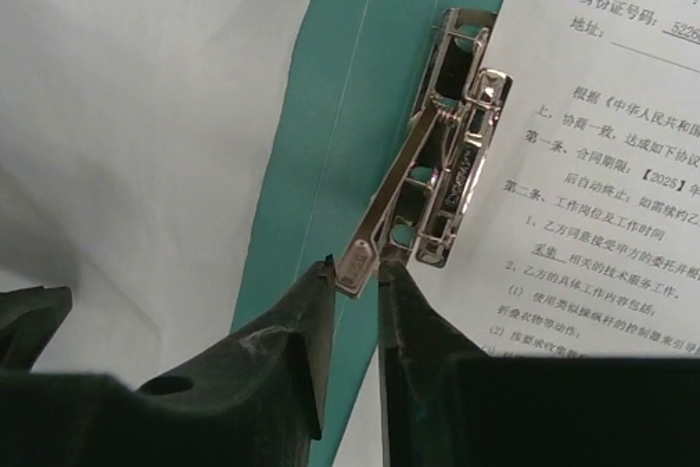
Measured sideways from the fingers, the position of the raised metal clip lever at (412, 184) is two centimetres to the right.
The fingertips would come level with the raised metal clip lever at (412, 184) after a forward move of five centimetres.
